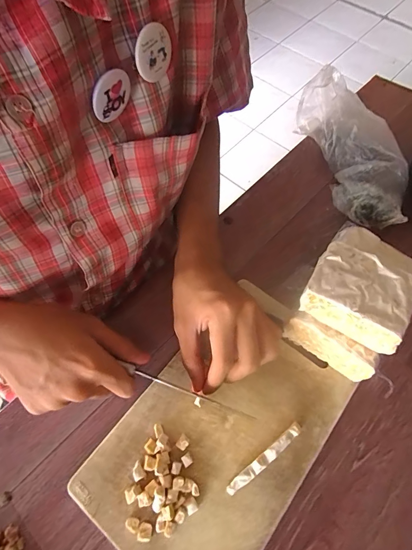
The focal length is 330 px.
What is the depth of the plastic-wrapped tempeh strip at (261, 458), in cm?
27.1
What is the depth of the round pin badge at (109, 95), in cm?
20.0
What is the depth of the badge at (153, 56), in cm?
20.6
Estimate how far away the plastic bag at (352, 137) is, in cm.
39.2
